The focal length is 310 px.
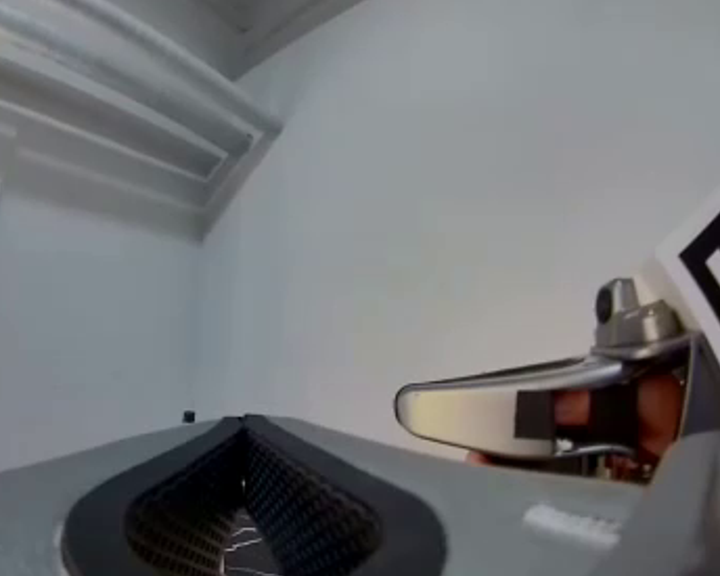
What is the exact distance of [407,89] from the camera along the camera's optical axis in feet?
3.32

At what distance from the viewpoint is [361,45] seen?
111.7 centimetres

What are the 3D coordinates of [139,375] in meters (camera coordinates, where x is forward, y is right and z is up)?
(1.043, -0.858, -0.381)

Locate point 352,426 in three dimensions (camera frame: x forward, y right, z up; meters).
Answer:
(0.949, -0.008, -0.418)

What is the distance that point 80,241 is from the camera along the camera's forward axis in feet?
2.78

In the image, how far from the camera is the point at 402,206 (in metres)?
0.98

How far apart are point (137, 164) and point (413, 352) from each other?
1318 mm

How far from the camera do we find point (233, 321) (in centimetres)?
121.0

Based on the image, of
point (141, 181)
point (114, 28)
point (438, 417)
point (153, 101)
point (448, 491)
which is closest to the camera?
point (448, 491)

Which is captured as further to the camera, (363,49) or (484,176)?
(363,49)

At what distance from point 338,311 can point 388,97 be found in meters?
0.76

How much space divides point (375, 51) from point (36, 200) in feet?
4.63

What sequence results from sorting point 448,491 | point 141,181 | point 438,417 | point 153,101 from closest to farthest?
point 448,491
point 438,417
point 153,101
point 141,181

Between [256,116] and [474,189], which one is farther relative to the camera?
[256,116]

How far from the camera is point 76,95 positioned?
73.2 cm

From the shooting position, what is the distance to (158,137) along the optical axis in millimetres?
1117

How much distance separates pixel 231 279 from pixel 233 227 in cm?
24.1

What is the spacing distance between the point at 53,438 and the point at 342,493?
1297 millimetres

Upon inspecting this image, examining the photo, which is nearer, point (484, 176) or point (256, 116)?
point (484, 176)

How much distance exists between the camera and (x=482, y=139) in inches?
35.33

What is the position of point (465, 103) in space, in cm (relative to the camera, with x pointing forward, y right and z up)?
(92.5, 35.6, 55.3)

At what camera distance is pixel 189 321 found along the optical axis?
1289 mm

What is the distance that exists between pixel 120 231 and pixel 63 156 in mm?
385
